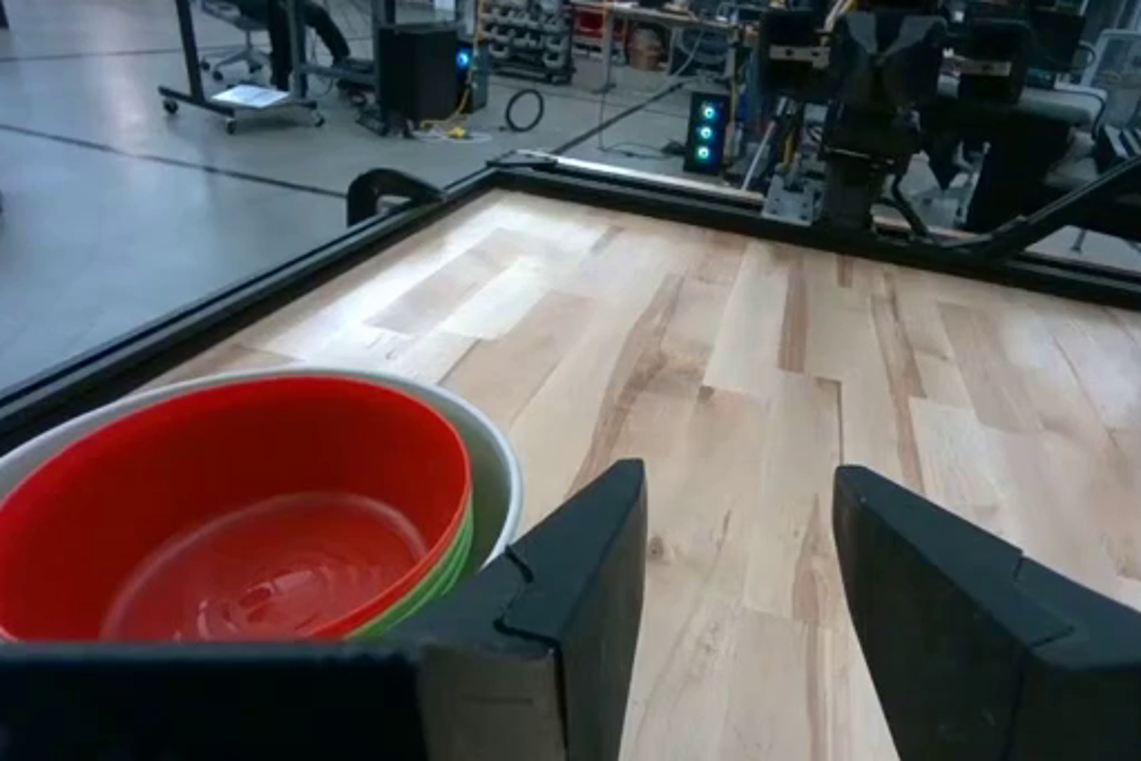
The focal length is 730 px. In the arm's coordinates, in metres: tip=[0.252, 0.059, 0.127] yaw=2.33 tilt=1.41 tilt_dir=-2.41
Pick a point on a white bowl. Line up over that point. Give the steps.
White bowl: at (499, 492)
Spot straight below the gripper: below the picture
Gap right in the picture ≈ -0.055 m
Gap up in the picture ≈ 0.095 m
Picture right, in the arm's axes = (cos(yaw), sin(yaw)) = (cos(2.33), sin(2.33)) = (-0.688, 0.725)
Picture up, in the arm's axes = (-sin(yaw), cos(yaw)) = (-0.725, -0.688)
Move = gap right · picture right + gap up · picture up = -0.055 · (-0.688, 0.725) + 0.095 · (-0.725, -0.688) = (-0.031, -0.105) m
New position = tip + move = (0.252, 0.059) + (-0.031, -0.105) = (0.221, -0.046) m
Distance to move = √((-0.031)² + (-0.105)²) = 0.109 m
Lined up already (within 0.02 m)? 0.109 ≥ 0.02, so no
